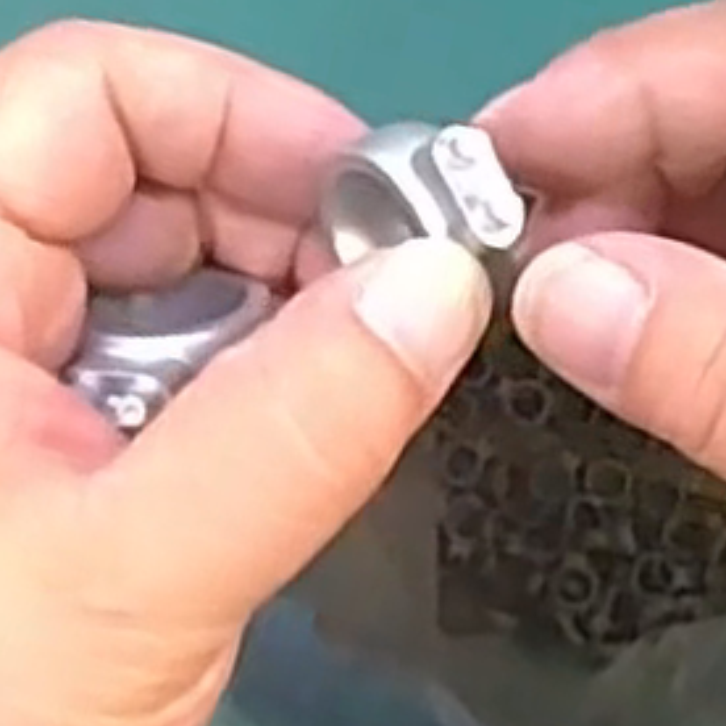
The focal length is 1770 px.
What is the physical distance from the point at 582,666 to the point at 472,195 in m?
0.773

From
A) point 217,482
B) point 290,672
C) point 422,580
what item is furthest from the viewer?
point 422,580

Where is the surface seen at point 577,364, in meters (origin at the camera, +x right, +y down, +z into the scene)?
(0.024, 0.000, 0.195)

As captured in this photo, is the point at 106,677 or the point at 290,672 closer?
the point at 106,677

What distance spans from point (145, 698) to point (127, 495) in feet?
0.072

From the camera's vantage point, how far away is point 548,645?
94.2 centimetres

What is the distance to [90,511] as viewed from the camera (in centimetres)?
19.1

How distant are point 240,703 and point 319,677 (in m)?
0.079

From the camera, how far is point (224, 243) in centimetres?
22.8

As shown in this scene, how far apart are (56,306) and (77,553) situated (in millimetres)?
34

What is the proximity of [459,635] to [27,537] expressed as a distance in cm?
75.4

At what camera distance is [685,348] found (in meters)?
0.189

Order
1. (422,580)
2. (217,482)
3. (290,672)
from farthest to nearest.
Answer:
(422,580) → (290,672) → (217,482)

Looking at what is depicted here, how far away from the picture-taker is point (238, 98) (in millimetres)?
212

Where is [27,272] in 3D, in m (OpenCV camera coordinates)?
(-0.038, -0.010, 0.204)

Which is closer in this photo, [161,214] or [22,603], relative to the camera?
[22,603]

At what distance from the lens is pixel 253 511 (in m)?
0.189

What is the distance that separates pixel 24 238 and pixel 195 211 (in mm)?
28

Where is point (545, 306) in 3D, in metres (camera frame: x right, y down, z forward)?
(0.020, -0.006, 0.193)

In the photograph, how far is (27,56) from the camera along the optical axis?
206 mm

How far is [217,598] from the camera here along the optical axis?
0.192 meters

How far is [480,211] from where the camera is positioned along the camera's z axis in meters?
0.195
